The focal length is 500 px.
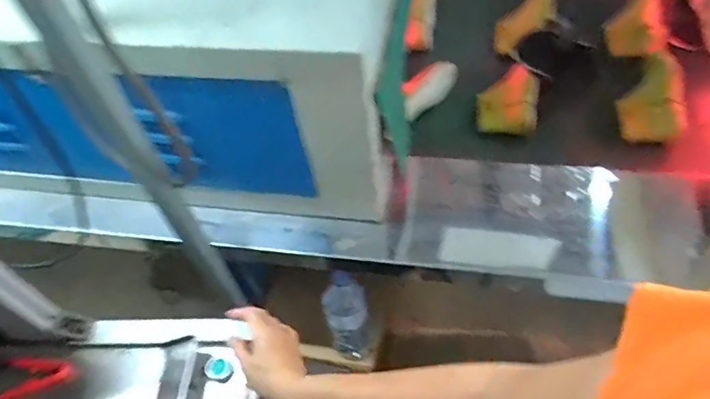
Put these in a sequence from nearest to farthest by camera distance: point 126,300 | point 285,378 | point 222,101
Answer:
1. point 285,378
2. point 222,101
3. point 126,300

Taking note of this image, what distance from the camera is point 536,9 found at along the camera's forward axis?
1.192m

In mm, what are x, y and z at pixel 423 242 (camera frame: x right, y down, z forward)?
(322, 200, 2327)

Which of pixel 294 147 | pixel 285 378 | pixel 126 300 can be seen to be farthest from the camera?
pixel 126 300

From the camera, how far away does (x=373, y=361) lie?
1.218 m

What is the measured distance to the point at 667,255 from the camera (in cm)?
100.8

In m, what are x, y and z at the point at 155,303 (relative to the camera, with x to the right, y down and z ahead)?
(-0.640, 0.335, 1.596)

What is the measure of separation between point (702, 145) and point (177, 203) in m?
0.910

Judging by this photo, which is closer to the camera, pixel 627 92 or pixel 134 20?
pixel 134 20

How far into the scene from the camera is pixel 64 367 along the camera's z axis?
0.611 meters

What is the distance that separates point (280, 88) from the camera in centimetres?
66.0

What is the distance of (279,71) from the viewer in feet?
2.070

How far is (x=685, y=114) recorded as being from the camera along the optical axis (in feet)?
3.041

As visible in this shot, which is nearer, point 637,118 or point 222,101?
point 222,101

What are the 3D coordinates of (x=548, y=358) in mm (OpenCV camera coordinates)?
(555, 456, 1424)

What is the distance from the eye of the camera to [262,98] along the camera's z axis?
0.681m

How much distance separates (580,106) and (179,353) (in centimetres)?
86.0

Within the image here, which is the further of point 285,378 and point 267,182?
point 267,182

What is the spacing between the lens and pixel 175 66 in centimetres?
63.0

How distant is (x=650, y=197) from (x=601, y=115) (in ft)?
0.604

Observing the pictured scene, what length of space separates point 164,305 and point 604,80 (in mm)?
1397

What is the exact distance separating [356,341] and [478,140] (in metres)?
0.569

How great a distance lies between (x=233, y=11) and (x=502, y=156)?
0.668 m
